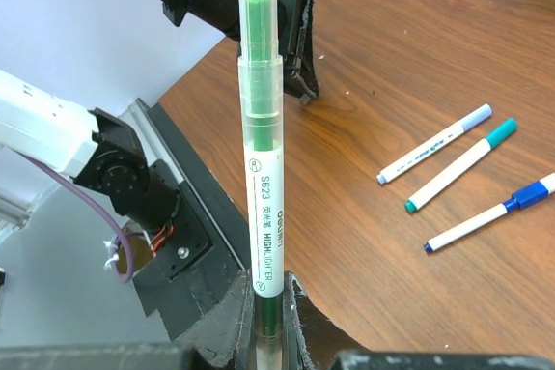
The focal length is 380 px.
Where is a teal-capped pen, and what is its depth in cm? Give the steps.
Position in the image: (498, 136)
Edge pixels: (406, 209), (515, 121)
Size in pixels = √((515 - 406)² + (209 - 121)²) = 140 px
True size ≈ 12.3 cm
Depth = focal length × true size / size in pixels = 380 × 12.3 / 140 = 33.4 cm
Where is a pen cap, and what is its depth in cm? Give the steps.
Position in the image: (479, 115)
Edge pixels: (461, 126), (491, 108)
Size in pixels = √((491 - 461)² + (126 - 108)²) = 35 px
True size ≈ 3.1 cm
Depth = focal length × true size / size in pixels = 380 × 3.1 / 35 = 33.7 cm
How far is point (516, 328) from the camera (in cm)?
28.0
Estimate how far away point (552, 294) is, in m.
0.279
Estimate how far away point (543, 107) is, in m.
0.341
